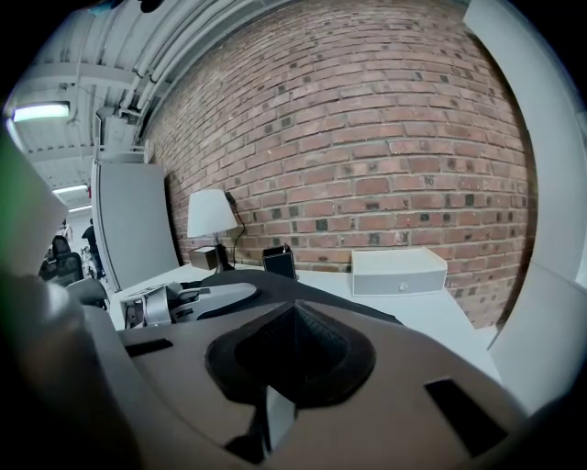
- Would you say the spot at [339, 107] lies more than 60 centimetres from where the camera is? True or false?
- false
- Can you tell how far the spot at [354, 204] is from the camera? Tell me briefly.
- Roughly 43.5 centimetres.
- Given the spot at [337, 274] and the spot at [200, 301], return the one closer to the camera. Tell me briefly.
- Pretty sure it's the spot at [200, 301].
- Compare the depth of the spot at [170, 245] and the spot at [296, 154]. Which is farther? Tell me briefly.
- The spot at [170, 245] sits farther back.
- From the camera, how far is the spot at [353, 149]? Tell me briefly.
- 39.5 centimetres.
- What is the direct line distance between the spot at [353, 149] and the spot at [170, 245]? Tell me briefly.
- Roughly 132.7 centimetres.
